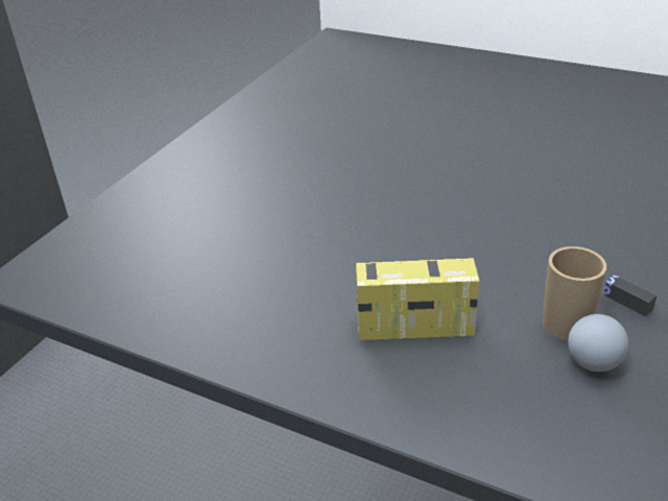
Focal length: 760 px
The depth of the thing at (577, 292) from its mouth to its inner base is 7.7 cm.
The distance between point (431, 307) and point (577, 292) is 14.6 cm.
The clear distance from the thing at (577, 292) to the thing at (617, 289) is 4.4 cm.
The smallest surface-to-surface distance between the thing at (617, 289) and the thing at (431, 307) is 15.5 cm.
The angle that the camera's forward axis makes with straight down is 53 degrees.
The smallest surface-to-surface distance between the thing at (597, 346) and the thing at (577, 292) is 0.6 cm.
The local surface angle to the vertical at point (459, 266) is 90 degrees.
